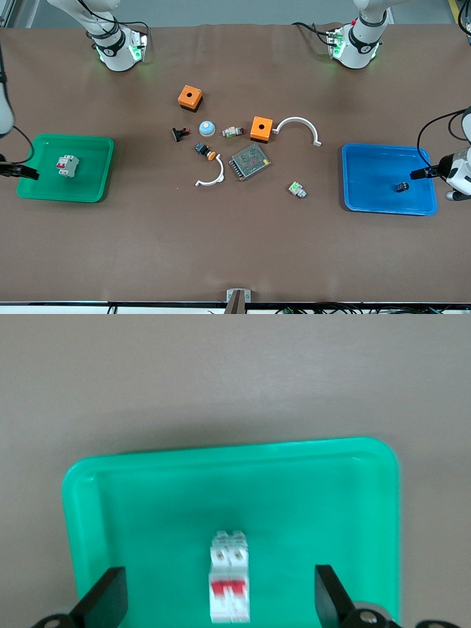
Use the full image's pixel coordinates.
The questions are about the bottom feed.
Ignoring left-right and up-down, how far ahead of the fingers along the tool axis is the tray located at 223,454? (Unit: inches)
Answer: Approx. 6 inches
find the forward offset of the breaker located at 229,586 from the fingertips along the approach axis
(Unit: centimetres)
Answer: Approx. 11 centimetres
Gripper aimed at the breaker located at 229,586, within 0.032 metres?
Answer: No
